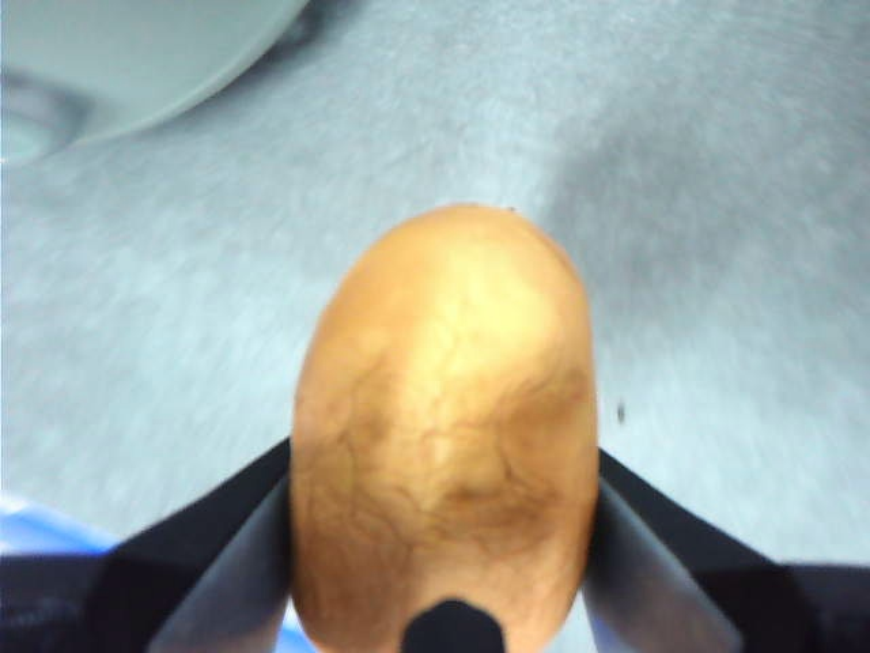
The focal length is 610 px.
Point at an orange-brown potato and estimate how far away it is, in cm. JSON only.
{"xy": [445, 463], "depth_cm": 8.1}
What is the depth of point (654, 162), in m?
0.205
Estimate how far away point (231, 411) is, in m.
0.246
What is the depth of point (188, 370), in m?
0.247
